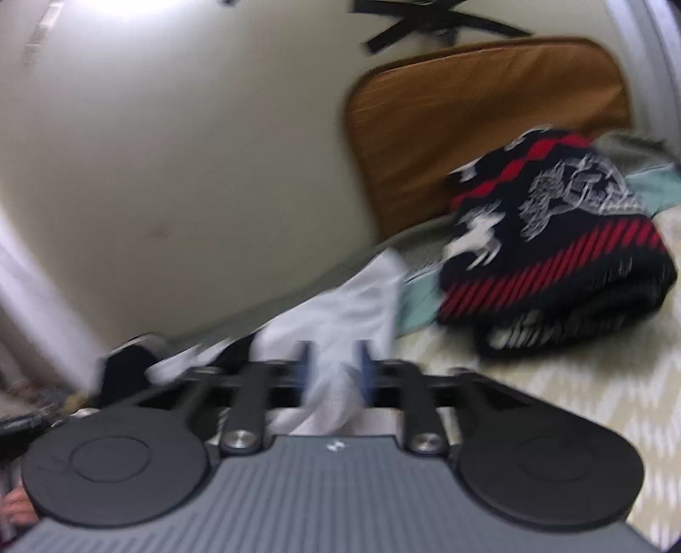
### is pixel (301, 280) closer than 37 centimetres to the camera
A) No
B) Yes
A) No

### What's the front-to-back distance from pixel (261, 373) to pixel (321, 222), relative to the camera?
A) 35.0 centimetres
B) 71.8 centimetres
A) 35.0 centimetres

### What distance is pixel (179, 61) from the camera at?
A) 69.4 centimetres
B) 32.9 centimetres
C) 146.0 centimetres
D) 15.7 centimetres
B) 32.9 centimetres

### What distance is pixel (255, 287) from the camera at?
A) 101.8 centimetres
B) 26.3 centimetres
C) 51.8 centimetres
C) 51.8 centimetres

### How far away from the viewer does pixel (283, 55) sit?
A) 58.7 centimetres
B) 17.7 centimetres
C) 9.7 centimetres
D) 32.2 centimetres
D) 32.2 centimetres

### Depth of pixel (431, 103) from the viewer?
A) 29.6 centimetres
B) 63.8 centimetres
A) 29.6 centimetres

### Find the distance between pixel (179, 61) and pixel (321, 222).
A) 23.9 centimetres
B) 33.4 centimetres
B) 33.4 centimetres

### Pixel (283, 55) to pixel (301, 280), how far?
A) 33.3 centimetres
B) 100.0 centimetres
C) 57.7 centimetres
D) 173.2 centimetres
A) 33.3 centimetres

